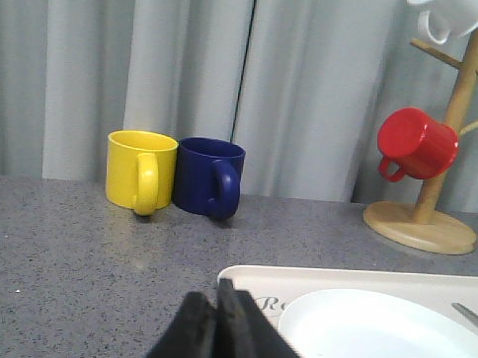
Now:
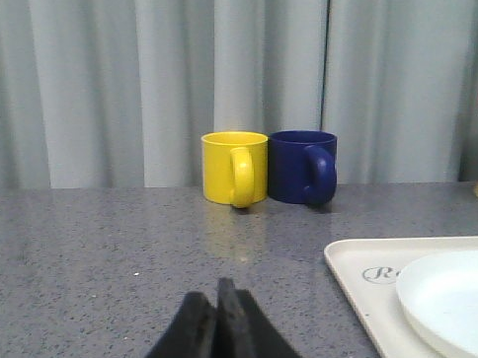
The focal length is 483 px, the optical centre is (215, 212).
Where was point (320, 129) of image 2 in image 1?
[231, 139]
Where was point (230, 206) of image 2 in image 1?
[131, 211]
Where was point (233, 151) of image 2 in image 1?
[140, 156]
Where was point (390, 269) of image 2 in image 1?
[276, 300]
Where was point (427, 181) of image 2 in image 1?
[324, 199]
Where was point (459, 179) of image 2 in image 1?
[352, 200]
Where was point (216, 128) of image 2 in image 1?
[126, 126]
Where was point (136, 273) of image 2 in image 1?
[18, 290]
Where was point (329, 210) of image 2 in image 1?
[229, 225]
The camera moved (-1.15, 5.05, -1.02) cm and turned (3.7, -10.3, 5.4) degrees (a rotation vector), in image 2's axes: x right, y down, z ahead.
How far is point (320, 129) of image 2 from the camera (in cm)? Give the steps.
In image 1: (231, 139)
Lens distortion: small
With the camera's turn undone = (231, 139) rotated by (-3.7, 10.3, -5.4) degrees = (313, 164)
Parallax in y = 164 - 129 = 35 px
Pixels from centre = 164 - 212 = -48 px
Depth = (focal length * move down - pixels from centre * move ahead) / parallax = (483 * 5.05 - (-48) * (-1.02)) / 35 = (2439.15 - 48.96) / 35 = 2390.19 / 35 = 68.3 cm
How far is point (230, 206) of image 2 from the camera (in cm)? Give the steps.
In image 1: (131, 211)
Lens distortion: small
With the camera's turn undone = (131, 211) rotated by (-3.7, 10.3, -5.4) degrees = (220, 246)
Parallax in y = 246 - 206 = 40 px
Pixels from centre = 246 - 212 = 34 px
Depth = (focal length * move down - pixels from centre * move ahead) / parallax = (483 * 5.05 - 34 * (-1.02)) / 40 = (2439.15 - (-34.68)) / 40 = 2473.83 / 40 = 61.8 cm
